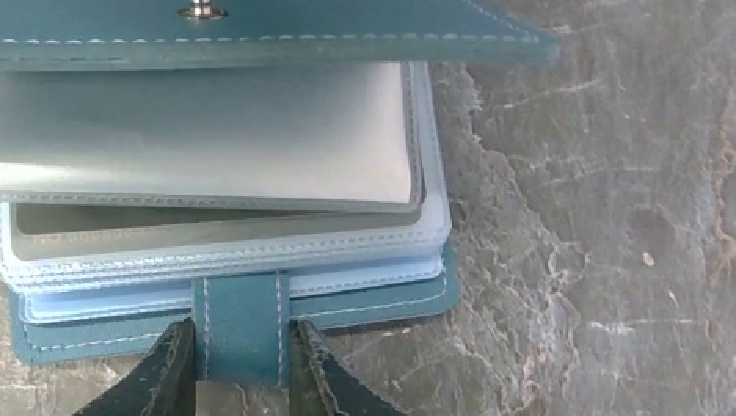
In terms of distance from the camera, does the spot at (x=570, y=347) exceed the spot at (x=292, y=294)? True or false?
true
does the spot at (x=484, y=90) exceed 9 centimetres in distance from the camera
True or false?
true
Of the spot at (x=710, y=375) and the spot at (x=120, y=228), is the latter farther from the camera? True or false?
false
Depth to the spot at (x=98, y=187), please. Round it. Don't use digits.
thirteen centimetres
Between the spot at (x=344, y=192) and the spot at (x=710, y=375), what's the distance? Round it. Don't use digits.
twelve centimetres
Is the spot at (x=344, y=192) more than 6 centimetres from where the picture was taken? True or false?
true
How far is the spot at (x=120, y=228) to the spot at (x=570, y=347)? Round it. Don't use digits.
twelve centimetres
